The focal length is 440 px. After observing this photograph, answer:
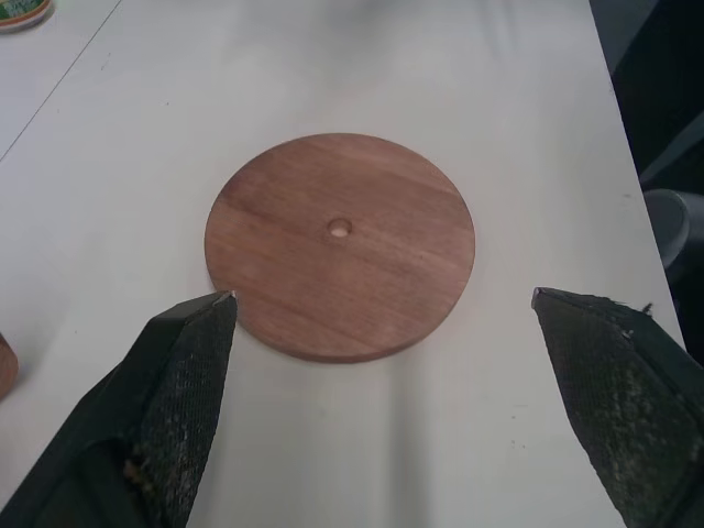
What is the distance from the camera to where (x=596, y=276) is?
8.98 inches

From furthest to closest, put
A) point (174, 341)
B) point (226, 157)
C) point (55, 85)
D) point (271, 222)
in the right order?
point (55, 85)
point (226, 157)
point (271, 222)
point (174, 341)

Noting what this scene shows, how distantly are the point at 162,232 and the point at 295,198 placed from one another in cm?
7.6

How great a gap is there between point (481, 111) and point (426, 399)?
200 millimetres

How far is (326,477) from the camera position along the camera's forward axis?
17.8 cm

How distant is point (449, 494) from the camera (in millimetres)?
176

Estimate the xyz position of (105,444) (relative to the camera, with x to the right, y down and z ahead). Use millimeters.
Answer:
(-32, 23, 55)

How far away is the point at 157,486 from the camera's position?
0.061m

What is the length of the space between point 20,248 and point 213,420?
22.1cm

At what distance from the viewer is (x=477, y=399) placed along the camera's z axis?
7.66 inches

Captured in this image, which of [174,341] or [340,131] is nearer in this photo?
[174,341]

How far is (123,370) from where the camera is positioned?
0.214 feet

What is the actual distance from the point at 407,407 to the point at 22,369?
0.592 ft

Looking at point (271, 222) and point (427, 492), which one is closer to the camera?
point (427, 492)

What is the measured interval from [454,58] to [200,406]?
12.69 inches

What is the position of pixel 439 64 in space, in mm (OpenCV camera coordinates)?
(64, -150, 319)

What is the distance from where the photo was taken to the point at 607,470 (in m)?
0.074

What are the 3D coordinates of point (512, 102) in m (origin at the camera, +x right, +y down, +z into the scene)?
(0.111, -0.114, 0.299)

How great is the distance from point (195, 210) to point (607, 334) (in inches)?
8.73

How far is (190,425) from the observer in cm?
7.2

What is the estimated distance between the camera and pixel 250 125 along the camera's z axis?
282 millimetres

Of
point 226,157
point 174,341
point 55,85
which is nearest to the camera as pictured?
point 174,341

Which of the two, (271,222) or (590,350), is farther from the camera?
(271,222)
